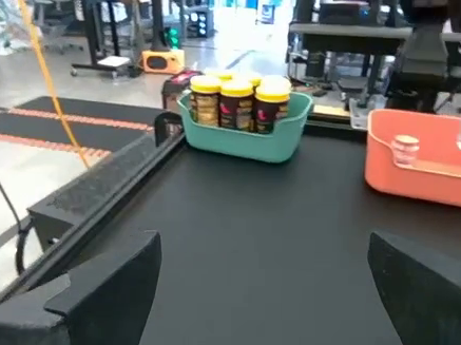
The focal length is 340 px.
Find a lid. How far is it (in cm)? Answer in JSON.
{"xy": [206, 83], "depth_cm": 53.9}
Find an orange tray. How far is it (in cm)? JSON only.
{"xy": [453, 177], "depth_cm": 42.9}
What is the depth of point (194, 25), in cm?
478.8
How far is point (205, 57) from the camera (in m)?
3.92
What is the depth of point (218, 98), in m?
0.55
